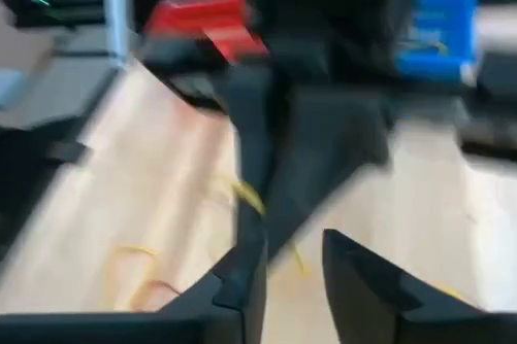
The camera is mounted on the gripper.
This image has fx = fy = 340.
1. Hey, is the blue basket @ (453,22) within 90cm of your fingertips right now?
yes
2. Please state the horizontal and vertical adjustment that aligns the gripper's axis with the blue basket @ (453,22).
right by 19.1cm, then up by 9.6cm
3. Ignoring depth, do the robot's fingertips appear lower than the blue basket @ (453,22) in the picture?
yes
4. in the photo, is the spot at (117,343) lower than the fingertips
yes
